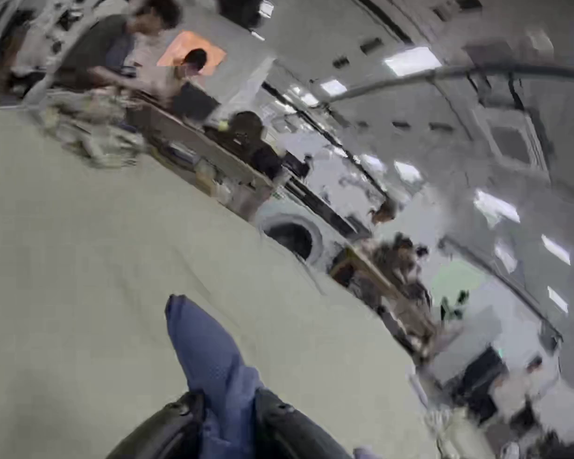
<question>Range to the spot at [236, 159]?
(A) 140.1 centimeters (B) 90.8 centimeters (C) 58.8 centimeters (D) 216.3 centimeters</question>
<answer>A</answer>
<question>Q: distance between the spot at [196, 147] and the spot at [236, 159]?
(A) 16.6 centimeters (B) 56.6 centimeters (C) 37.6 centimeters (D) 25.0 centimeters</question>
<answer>D</answer>
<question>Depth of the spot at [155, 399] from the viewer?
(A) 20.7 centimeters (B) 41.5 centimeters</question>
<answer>A</answer>
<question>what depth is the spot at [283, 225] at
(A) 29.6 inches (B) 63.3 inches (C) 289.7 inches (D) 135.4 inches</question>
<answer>B</answer>
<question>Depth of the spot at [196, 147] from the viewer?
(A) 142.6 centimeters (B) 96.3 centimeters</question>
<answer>A</answer>
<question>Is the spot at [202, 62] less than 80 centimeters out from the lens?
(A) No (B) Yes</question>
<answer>A</answer>
